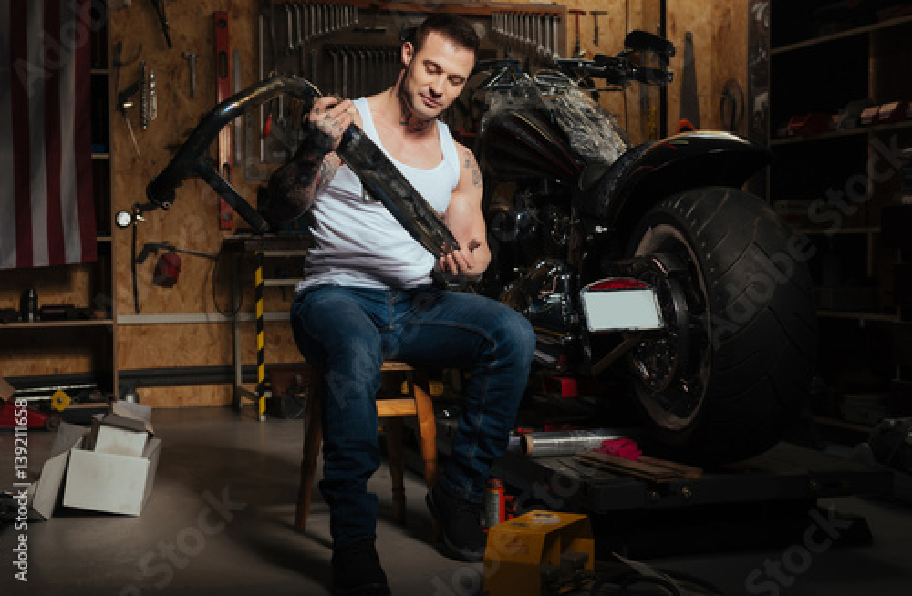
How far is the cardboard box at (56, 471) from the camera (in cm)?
271.1
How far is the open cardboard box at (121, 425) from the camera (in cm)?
284.8
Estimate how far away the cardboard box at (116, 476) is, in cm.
276.4
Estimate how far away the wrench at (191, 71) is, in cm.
495.7
